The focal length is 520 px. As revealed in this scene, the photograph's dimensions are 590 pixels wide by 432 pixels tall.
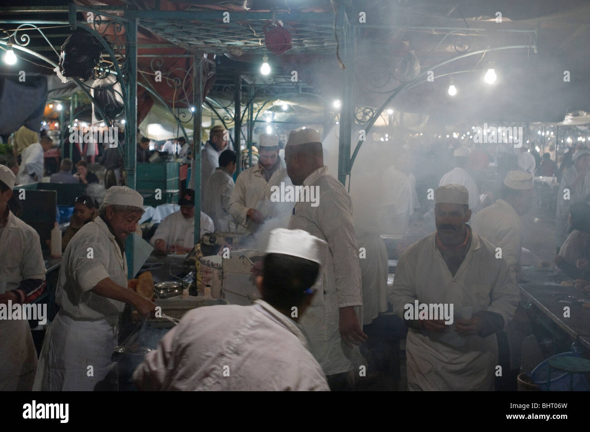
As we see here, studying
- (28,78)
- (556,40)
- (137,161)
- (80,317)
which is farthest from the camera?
(137,161)

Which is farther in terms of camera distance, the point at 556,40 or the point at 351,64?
the point at 556,40

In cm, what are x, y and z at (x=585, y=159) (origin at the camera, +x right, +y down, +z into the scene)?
(607, -119, 1093)

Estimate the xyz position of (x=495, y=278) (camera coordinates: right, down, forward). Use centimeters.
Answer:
(138, 43, 359)

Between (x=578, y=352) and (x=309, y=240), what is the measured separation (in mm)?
3440

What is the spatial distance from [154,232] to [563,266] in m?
5.71

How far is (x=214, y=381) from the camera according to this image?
5.27 ft

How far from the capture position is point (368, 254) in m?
5.53

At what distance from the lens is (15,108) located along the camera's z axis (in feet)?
26.2

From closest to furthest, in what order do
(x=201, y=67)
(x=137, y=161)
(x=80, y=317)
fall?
(x=80, y=317)
(x=201, y=67)
(x=137, y=161)

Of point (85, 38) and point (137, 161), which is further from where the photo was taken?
point (137, 161)

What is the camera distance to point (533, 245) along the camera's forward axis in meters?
10.4

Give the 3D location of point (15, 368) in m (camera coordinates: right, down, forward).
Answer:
(-2.08, 1.13, 3.89)

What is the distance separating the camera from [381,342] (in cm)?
627

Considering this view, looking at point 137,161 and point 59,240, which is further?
point 137,161

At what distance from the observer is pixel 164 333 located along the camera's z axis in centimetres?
371

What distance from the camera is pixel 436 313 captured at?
3541 mm

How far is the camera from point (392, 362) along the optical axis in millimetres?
6109

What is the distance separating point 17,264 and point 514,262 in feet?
14.0

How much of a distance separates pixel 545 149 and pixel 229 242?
34.0 meters

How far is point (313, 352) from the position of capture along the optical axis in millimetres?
3441

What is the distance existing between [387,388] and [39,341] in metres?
4.08

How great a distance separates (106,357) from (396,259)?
210 inches
